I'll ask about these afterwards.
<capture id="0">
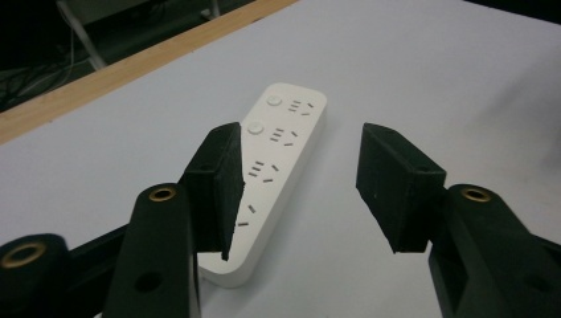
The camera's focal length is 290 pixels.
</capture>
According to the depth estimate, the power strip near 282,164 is 9.7 in from the camera.
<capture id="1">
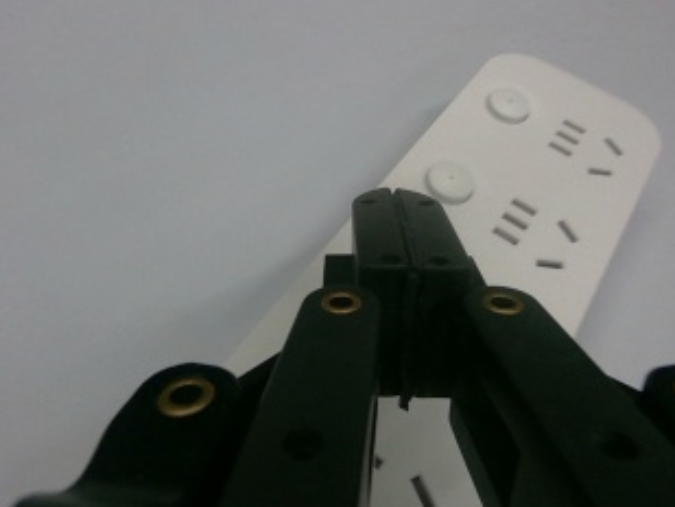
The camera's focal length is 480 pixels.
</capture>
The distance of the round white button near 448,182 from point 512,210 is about 0.8 in.
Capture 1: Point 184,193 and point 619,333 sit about 6.4 in from each other.
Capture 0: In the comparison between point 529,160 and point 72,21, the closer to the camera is point 529,160.
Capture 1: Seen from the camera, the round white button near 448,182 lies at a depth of 5.7 in.
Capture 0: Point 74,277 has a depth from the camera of 2.5 in.
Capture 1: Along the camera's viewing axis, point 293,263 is 6.5 in out.
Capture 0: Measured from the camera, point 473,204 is 2.8 in away.
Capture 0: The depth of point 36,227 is 10.1 in.
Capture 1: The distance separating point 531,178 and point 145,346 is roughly 5.2 in.
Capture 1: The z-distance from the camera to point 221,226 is 6.7 in.
